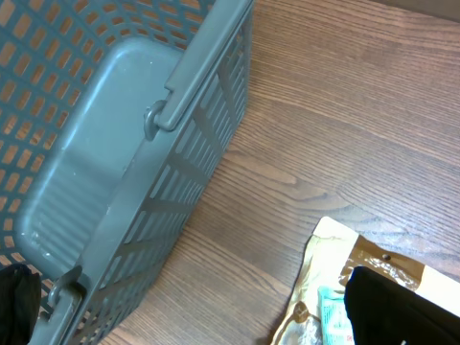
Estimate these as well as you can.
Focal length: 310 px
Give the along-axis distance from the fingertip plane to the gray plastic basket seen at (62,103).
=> Roughly 14.3 inches.
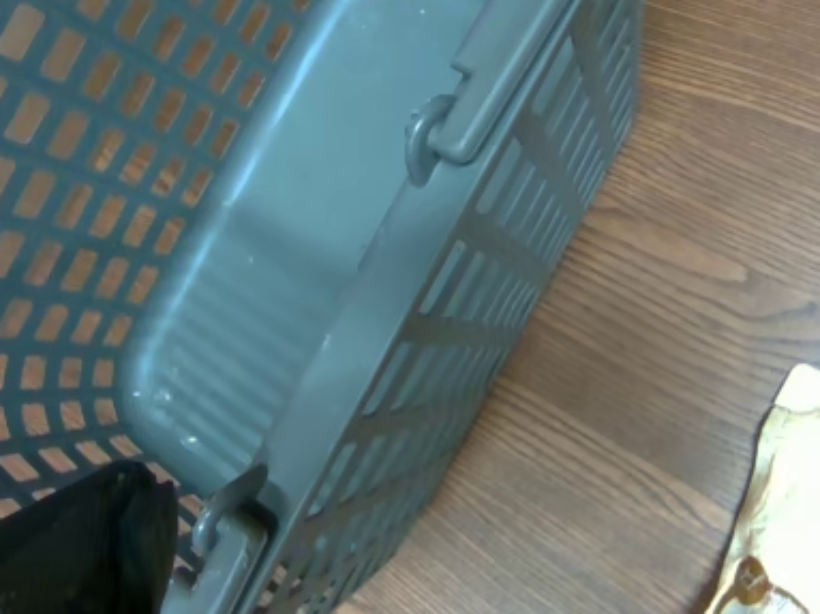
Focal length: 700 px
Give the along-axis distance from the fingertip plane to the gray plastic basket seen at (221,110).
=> Roughly 14.3 inches.
